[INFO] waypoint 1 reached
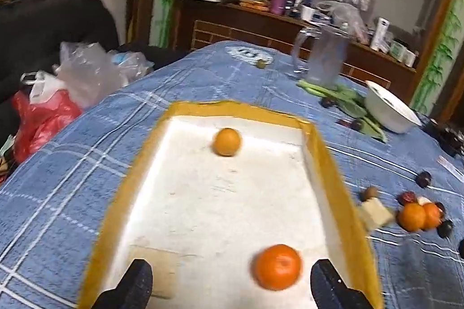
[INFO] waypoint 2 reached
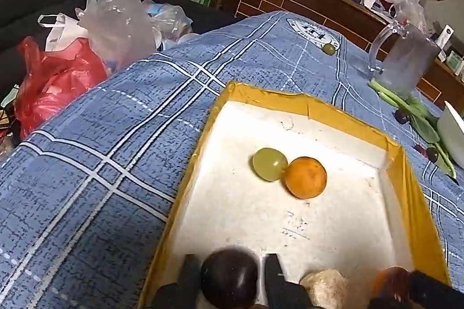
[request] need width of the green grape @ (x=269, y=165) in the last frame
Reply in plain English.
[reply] The real width of the green grape @ (x=269, y=165) in the last frame is roughly 27 mm.
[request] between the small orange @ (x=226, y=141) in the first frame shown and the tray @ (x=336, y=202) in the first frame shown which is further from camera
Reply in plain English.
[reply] Comparing how far the small orange @ (x=226, y=141) in the first frame shown and the tray @ (x=336, y=202) in the first frame shown are from the camera, the farther is the small orange.
